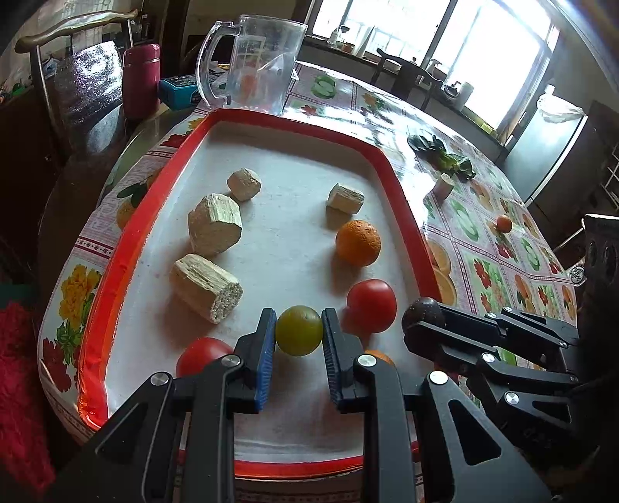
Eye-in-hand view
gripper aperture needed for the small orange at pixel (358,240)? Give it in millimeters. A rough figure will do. Approx. 33 mm.
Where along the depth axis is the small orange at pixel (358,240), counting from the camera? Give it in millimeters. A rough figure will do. Approx. 160 mm.
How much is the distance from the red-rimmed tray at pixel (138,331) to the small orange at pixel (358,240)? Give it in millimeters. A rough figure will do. Approx. 150 mm.
